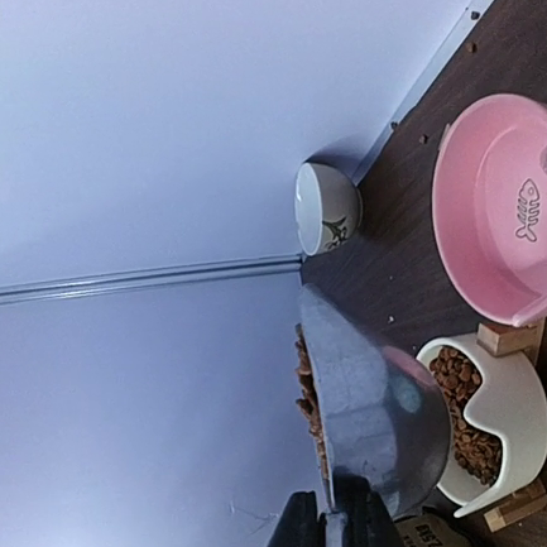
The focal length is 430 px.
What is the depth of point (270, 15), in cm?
28.9
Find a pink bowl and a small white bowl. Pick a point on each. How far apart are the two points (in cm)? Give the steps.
Pink bowl: at (529, 245), depth: about 23.7 cm
Small white bowl: at (327, 197), depth: about 48.4 cm
Difference in the image plane: about 14.2 cm
Depth difference = 48.4 - 23.7 = 24.7 cm
Straight-line distance = sqrt(difference in the image plane^2 + depth difference^2) = sqrt(14.2^2 + 24.7^2) = 28.5 cm
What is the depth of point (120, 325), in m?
0.777
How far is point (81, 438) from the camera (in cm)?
69.2
